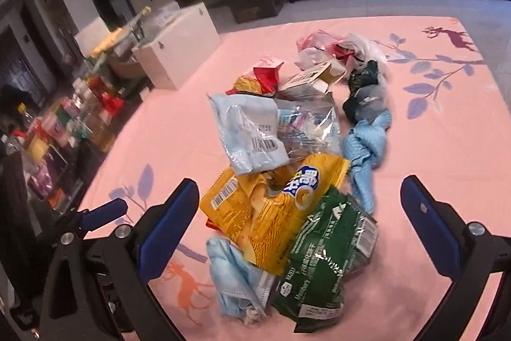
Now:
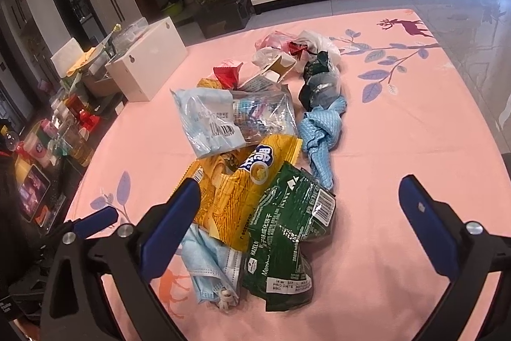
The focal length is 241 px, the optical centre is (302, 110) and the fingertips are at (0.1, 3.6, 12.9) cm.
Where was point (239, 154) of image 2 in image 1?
[280, 171]
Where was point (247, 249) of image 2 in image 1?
[282, 273]
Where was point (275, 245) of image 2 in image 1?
[315, 275]
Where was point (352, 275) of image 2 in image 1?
[382, 301]
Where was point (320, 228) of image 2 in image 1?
[360, 258]
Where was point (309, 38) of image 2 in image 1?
[357, 43]
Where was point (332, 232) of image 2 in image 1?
[370, 260]
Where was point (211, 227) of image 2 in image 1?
[247, 250]
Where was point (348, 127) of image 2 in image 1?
[392, 144]
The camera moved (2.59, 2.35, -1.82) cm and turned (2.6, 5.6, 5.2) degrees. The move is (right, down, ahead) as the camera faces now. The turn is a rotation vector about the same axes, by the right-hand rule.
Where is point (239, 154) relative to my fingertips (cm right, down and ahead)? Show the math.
Match in image 1: (280, 171)
Lens distortion: small
Without the rotation = (280, 171) rotated by (-2.6, -5.6, -5.2) degrees = (262, 187)
Disparity in y = 187 − 154 = 33 px
Pixels from centre = 187 − 110 = 77 px
Depth = (focal length × move down − pixels from centre × move ahead) ÷ disparity = (241 × 2.35 − 77 × (-1.82)) ÷ 33 = (566.35 − (-140.14)) ÷ 33 = 706.49 ÷ 33 = 21.4 cm
Right of the camera ≈ -5.8 cm
Down from the camera ≈ 4.0 cm
From the fingertips = (right, down, depth) − fingertips = (-5.8, 4.0, 21.4) − (0.1, 3.6, 12.9) = (-5.9, 0.4, 8.5) cm
Between the fingers? no
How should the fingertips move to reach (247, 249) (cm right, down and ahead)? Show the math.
Match in image 1: (282, 273)
Lens distortion: too large to triangulate
Depth by eye ≈ 16.8 cm
Right of the camera ≈ -4.5 cm
Down from the camera ≈ 11.2 cm
From the fingertips = (right, down, depth) − fingertips = (-4.5, 11.2, 16.8) − (0.1, 3.6, 12.9) = (-4.6, 7.6, 3.9) cm
Between the fingers? no
